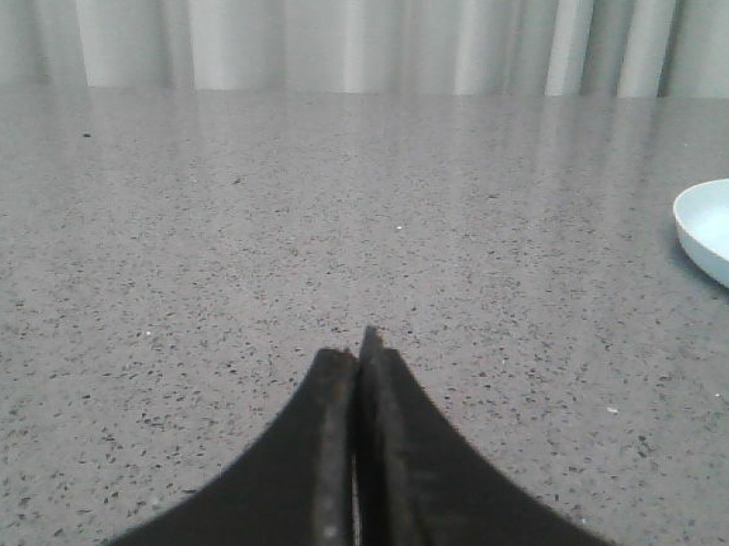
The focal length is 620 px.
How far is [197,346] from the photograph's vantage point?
0.863 ft

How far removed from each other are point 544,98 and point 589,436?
567mm

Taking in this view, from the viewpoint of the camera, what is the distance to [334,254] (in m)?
0.342

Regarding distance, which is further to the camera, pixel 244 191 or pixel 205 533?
pixel 244 191

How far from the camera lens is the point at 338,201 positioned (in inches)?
16.25

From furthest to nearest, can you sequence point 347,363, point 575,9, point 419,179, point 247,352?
point 575,9
point 419,179
point 247,352
point 347,363

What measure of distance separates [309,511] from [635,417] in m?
0.195

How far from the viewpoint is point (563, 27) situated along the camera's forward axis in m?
0.699

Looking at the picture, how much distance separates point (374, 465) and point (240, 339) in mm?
184

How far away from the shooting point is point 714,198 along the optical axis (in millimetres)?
391

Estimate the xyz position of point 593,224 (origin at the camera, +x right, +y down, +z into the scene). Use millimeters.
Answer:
(141, -30, 385)

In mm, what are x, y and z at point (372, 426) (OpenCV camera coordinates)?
(1, 24, 97)

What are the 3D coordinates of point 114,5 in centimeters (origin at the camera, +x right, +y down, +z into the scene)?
(-27.7, -29.7, 68.6)

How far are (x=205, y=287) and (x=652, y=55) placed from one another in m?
0.632

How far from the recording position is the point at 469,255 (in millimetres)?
343

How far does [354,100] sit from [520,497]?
0.653 meters

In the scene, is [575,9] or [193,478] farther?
[575,9]

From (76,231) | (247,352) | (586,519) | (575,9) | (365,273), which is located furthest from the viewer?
(575,9)

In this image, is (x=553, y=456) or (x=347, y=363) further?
(x=553, y=456)

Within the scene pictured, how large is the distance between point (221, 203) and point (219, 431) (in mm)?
215

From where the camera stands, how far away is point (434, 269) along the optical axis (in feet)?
1.078

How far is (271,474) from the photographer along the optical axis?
75mm

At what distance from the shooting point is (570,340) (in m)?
0.271
